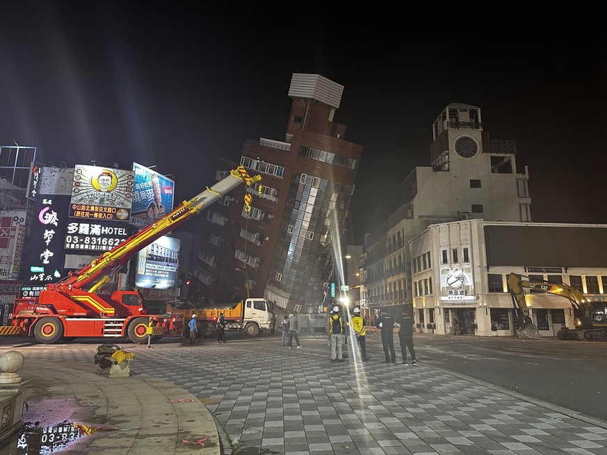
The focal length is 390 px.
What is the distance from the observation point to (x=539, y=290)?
3591 cm

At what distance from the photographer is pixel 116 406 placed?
7.29 meters

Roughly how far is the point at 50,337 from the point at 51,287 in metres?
2.93

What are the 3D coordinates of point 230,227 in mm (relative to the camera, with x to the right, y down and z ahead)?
(-10967, 0, 58406)

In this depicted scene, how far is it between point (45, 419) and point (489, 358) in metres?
16.7

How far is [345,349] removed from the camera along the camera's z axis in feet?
65.3

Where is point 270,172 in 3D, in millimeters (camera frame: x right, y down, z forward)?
(-4371, -7346, 52000)

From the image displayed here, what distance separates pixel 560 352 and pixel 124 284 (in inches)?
1836

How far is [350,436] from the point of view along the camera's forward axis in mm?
5727

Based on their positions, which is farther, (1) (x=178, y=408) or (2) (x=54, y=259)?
(2) (x=54, y=259)

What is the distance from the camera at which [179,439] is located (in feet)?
17.7

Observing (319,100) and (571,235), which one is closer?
(571,235)

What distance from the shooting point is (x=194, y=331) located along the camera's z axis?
23.6 meters

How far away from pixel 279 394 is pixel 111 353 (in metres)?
5.34

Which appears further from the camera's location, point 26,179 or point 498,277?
point 26,179

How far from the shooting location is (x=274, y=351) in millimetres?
19125

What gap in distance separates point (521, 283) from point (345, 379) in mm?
31225

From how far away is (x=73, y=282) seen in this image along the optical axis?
2366cm

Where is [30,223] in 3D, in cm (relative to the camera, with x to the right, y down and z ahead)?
(-3507, -54, 5003)

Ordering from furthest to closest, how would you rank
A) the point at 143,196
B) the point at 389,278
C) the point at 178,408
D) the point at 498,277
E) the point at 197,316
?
the point at 389,278
the point at 143,196
the point at 498,277
the point at 197,316
the point at 178,408

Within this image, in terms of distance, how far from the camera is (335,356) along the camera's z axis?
14633 millimetres

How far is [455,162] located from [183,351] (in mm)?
48354

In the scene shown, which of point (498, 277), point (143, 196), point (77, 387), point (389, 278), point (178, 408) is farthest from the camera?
point (389, 278)
